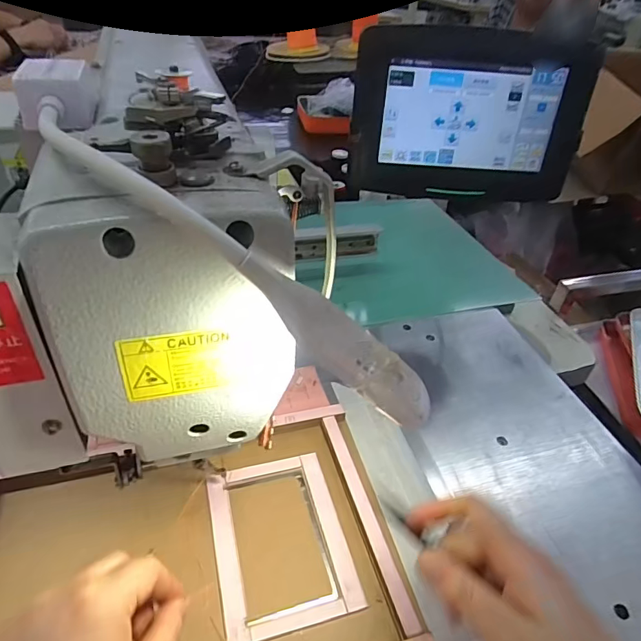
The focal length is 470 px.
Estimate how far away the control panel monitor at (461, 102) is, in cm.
41.5
